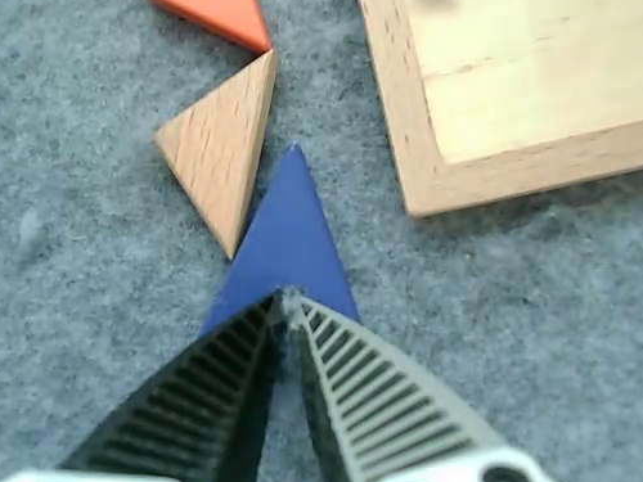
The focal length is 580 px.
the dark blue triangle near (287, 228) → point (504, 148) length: 0.052 m
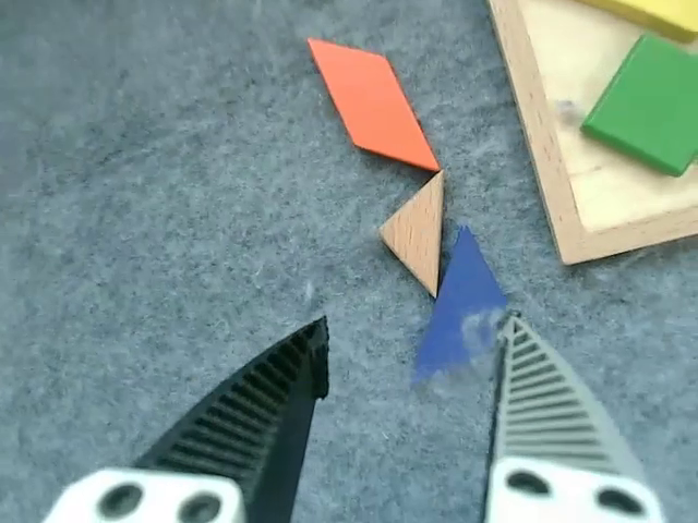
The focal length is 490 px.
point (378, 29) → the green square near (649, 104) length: 0.102 m
